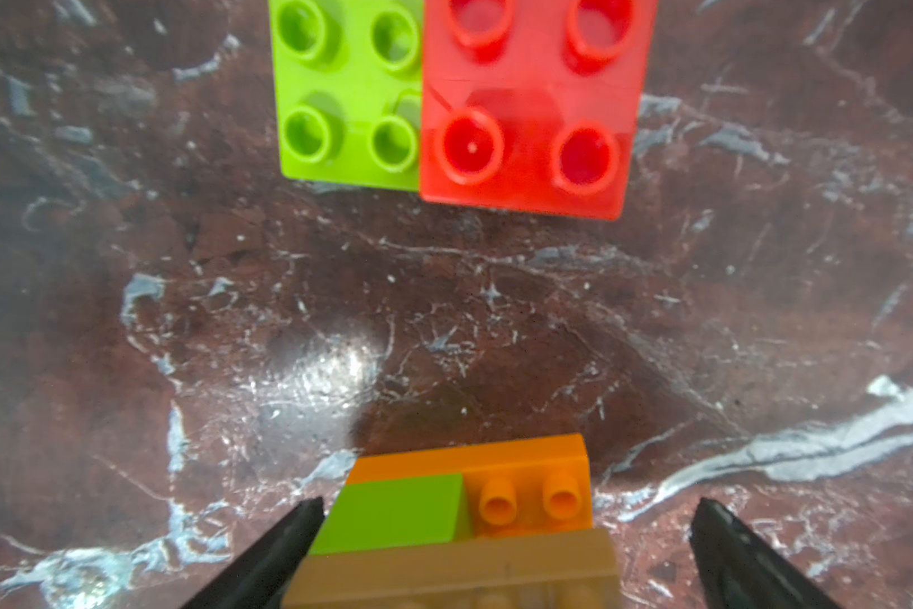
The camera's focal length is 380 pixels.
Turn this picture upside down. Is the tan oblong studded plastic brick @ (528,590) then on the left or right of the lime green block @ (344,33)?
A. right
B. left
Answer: B.
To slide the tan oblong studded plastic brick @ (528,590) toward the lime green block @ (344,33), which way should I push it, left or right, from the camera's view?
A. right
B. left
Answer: B.
